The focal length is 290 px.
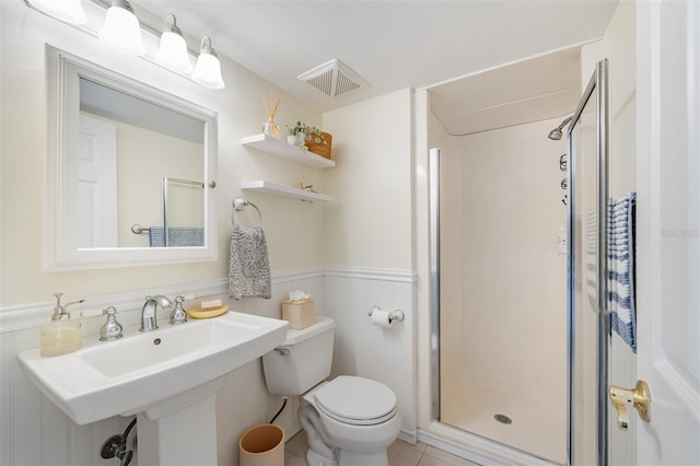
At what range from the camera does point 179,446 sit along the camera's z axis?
3.12 feet

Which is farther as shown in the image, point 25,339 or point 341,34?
point 341,34

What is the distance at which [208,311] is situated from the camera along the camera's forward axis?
4.21ft

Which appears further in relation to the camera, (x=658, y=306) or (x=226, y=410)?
(x=226, y=410)

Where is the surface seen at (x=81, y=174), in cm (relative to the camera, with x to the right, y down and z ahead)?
(-93, -20, 100)

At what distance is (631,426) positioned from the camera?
95 centimetres

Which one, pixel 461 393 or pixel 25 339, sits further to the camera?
pixel 461 393

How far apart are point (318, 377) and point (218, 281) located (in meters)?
0.81

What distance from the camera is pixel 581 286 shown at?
1333mm

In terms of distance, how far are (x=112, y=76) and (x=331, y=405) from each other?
1.69m

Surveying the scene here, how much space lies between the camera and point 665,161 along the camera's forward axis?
45cm

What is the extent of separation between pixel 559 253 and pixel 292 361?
213 centimetres

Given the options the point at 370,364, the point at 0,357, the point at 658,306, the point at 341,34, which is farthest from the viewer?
the point at 370,364

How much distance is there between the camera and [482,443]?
5.55 ft

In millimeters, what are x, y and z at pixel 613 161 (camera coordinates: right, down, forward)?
(1028, -280, 1127)

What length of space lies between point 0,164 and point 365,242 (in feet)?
5.41

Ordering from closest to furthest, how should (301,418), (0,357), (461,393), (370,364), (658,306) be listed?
(658,306) → (0,357) → (301,418) → (370,364) → (461,393)

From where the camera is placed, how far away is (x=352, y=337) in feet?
6.68

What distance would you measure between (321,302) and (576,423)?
1547 millimetres

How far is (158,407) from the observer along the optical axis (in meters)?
0.88

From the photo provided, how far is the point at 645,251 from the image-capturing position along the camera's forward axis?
520 millimetres

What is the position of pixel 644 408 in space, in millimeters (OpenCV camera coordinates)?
(505, 301, 494)

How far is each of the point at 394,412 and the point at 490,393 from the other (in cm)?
140
